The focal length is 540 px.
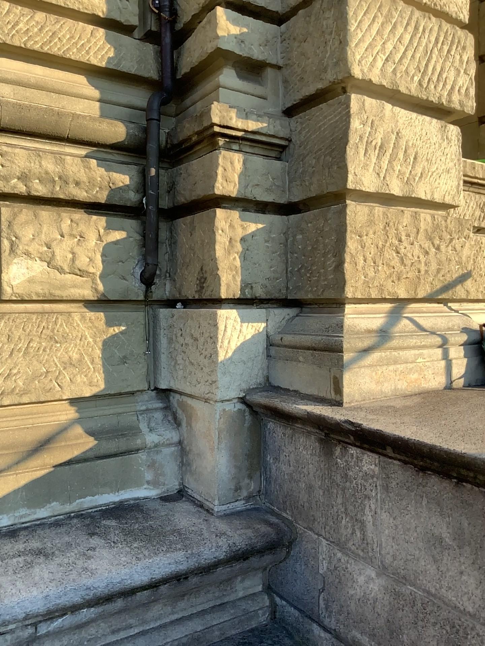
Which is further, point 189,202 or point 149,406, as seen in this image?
point 149,406

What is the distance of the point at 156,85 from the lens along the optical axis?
2996mm

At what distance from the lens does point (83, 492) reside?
2.68 m

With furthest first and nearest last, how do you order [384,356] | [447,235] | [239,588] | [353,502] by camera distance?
[447,235] > [239,588] > [384,356] > [353,502]

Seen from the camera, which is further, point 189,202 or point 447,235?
point 447,235

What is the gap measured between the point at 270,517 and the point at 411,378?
3.17ft

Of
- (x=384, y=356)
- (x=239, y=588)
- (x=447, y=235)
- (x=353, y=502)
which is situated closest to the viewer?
(x=353, y=502)

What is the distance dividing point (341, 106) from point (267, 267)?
860mm

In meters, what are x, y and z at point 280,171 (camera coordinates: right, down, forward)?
(0.21, -0.76, 2.84)

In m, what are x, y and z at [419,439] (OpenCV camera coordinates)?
(0.62, 0.43, 1.86)

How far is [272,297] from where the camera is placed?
274cm

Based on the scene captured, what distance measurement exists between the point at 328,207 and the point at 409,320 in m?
0.69

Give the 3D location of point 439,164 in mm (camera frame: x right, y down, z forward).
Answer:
(1049, -805, 2838)

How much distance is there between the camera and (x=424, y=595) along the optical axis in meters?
1.95

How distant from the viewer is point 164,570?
2223 millimetres

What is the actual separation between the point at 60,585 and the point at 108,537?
39 centimetres

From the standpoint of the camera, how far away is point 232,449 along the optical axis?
273 centimetres

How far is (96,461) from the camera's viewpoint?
107 inches

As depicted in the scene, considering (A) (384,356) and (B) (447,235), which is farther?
(B) (447,235)

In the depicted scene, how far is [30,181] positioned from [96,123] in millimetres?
495

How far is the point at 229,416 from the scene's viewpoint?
8.85ft

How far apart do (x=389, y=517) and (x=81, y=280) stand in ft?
6.01

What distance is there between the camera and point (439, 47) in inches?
111
